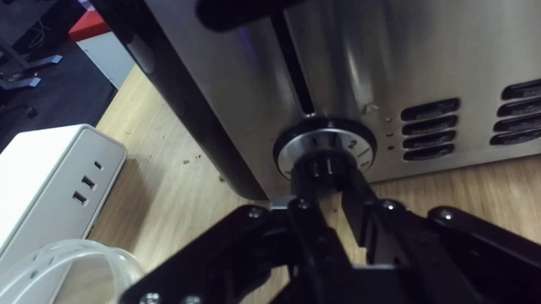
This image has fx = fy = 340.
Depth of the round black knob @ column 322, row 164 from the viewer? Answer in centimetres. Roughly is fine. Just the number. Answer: 15
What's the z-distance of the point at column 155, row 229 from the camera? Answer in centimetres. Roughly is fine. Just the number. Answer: 24
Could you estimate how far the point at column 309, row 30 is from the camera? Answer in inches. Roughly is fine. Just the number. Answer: 5
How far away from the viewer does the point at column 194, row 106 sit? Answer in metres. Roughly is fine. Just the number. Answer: 0.15
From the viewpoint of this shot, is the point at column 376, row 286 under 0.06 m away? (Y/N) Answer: N
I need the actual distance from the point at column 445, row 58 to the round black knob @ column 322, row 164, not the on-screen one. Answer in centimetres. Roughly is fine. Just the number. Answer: 6
